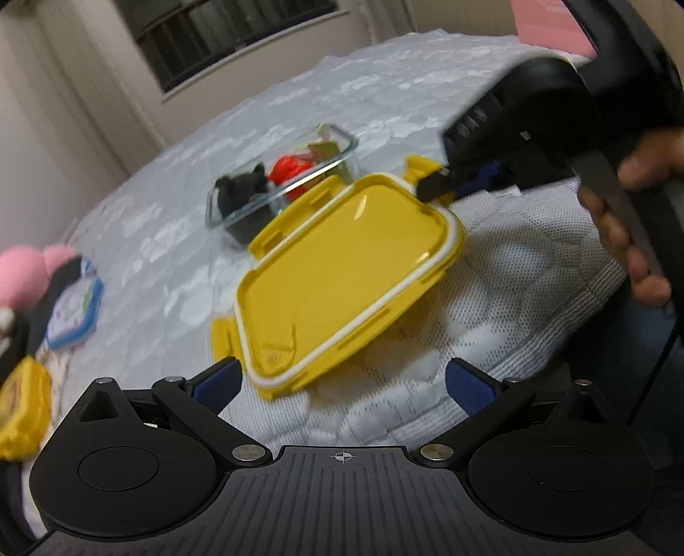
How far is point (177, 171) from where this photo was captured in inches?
31.22

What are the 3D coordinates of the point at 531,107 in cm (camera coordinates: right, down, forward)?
(7.5, -6.9, 9.6)

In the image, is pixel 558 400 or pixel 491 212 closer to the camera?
pixel 558 400

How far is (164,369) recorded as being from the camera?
0.275 metres

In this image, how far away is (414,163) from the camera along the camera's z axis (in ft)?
0.795

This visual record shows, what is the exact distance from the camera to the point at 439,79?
0.553 meters

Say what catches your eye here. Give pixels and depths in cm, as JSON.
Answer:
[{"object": "flat yellow plastic snap-lid", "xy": [342, 274], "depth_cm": 22.7}]

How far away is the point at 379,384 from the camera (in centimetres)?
20.2

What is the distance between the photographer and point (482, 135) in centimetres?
12.5

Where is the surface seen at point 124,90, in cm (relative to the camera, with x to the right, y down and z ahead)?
(-144.2, -127.3, 146.0)

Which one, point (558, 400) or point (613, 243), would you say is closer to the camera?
point (558, 400)

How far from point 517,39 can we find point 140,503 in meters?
1.197

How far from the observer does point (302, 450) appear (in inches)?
2.46

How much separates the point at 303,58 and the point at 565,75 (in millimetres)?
2326

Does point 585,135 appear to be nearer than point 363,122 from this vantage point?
Yes

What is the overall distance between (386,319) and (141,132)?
7.501ft

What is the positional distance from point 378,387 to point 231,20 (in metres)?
2.463

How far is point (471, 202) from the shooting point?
27.5 centimetres
